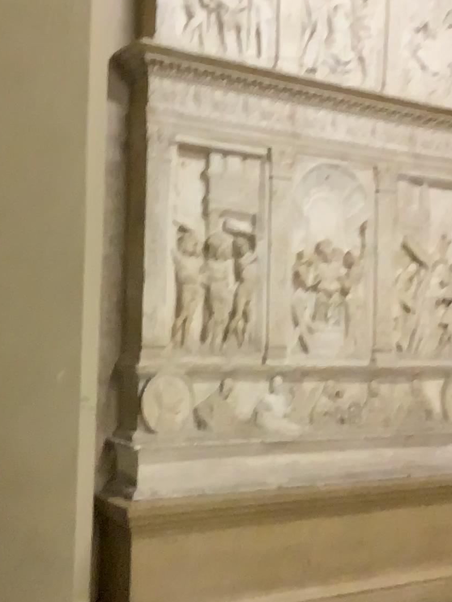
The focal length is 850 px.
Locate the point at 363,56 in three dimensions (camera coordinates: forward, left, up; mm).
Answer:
(4903, -772, 1377)

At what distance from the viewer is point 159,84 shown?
4.12m

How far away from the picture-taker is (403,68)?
509 centimetres

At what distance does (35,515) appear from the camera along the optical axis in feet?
11.6

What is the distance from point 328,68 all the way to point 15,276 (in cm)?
221

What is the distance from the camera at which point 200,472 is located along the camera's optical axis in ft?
13.6

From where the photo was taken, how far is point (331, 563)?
458cm

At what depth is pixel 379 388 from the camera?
4952mm

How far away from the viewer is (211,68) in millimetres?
4261

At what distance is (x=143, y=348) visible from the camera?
13.5 feet

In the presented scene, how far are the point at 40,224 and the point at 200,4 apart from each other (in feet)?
4.91

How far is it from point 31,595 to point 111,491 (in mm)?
641

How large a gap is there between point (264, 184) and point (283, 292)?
1.91 ft

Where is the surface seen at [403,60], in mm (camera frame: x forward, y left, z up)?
(5095, -1032, 1402)

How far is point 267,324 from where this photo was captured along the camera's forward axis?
14.9ft

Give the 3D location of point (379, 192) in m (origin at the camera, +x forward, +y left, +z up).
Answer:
(5.03, -0.89, 0.63)

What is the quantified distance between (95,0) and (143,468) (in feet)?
7.14
